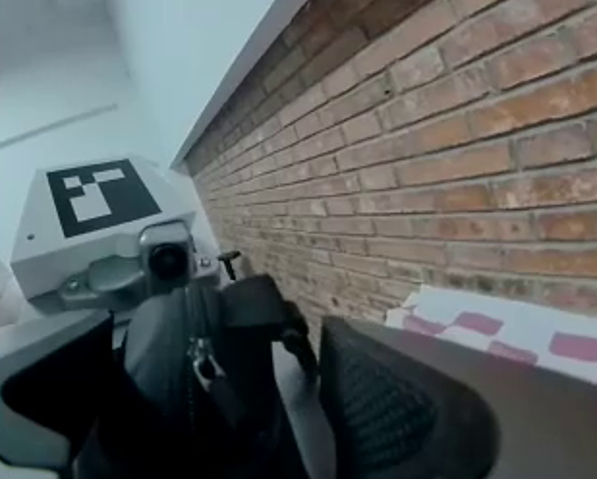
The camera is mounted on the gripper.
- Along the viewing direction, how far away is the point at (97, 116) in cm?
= 196.4
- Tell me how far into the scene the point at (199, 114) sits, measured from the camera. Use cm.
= 106.0
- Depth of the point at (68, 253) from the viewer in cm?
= 10.6
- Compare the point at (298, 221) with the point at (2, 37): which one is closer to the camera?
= point at (298, 221)
